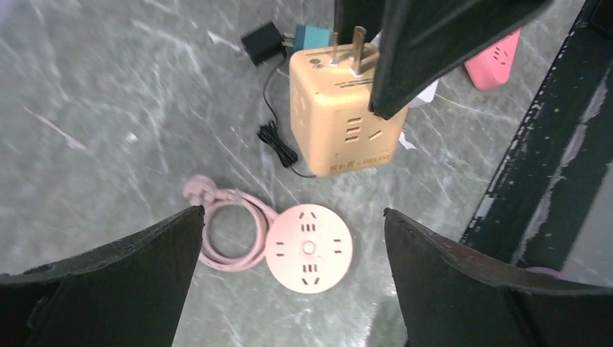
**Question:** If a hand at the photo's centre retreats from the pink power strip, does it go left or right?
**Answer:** left

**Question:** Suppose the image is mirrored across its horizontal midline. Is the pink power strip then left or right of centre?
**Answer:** right

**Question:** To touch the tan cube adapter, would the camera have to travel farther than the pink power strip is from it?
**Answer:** no

